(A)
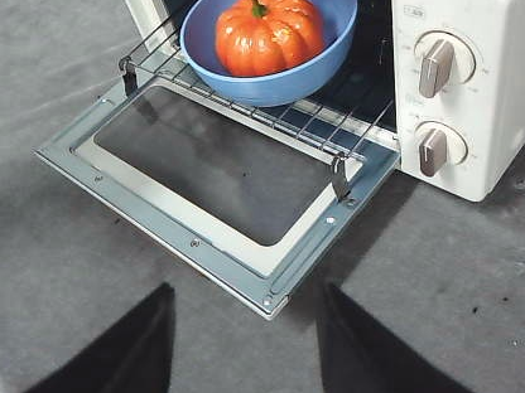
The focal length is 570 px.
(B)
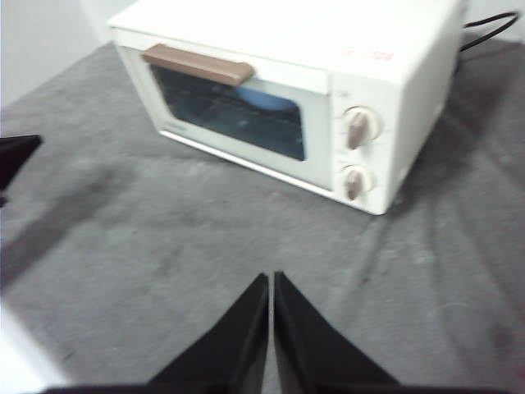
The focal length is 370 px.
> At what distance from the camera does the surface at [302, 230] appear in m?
0.45 meters
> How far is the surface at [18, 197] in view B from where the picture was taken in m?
0.57 meters
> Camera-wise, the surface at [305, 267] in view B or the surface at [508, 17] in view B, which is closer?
the surface at [305, 267] in view B
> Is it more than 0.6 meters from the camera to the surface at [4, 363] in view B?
no
